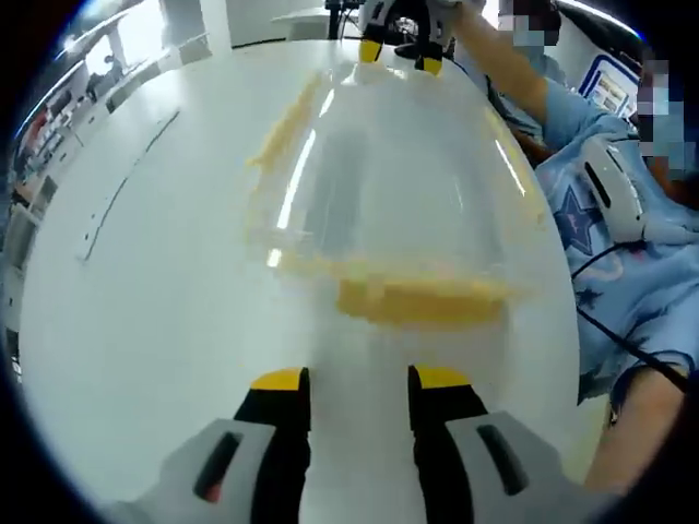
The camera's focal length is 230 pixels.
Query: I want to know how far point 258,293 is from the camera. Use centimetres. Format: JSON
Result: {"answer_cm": 14.2}
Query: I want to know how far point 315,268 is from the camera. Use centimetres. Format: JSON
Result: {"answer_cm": 15.2}
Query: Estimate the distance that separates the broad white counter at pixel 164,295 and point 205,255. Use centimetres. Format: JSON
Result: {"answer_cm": 4.9}
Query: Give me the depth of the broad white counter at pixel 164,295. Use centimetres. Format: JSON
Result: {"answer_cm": 13.1}
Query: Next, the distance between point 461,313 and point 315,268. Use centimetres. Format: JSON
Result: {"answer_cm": 10.6}
